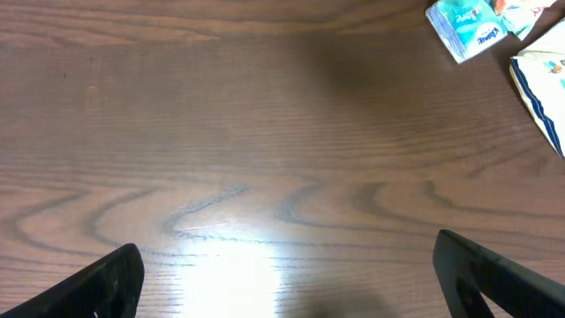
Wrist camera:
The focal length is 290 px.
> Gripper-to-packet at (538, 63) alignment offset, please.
Right by 0.262 m, up by 0.039 m.
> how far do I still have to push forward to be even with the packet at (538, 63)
0.233 m.
